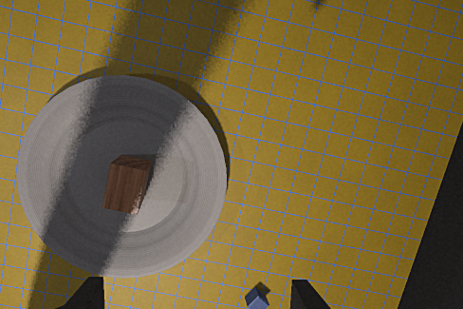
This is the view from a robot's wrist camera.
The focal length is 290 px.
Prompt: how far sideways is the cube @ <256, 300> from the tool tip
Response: right by 6.5 cm

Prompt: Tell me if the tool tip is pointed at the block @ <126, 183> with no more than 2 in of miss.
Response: no

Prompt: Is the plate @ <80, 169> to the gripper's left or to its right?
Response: left

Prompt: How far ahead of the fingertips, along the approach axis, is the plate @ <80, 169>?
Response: 21.2 cm

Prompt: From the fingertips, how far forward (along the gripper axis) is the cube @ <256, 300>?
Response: 20.5 cm

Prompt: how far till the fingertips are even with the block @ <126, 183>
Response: 16.9 cm

